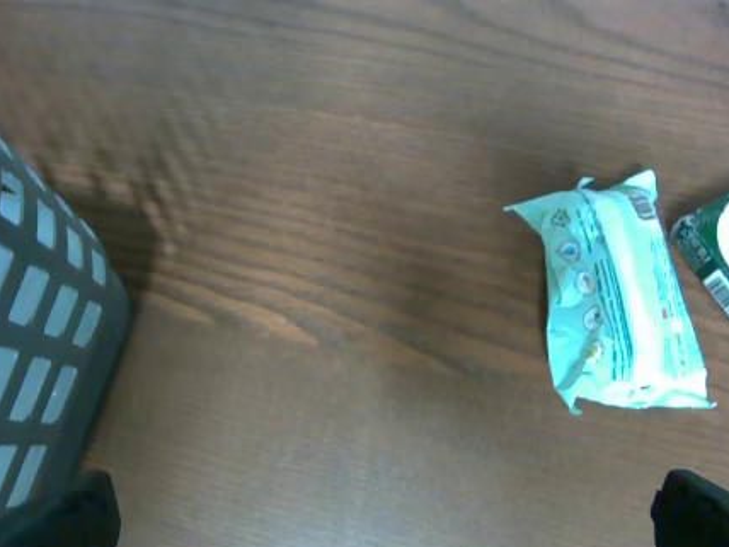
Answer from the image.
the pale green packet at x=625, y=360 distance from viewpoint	9.7 inches
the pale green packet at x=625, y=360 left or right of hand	Right
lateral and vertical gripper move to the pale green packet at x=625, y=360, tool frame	Right 4.3 inches, down 2.3 inches
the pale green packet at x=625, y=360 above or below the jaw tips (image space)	Above
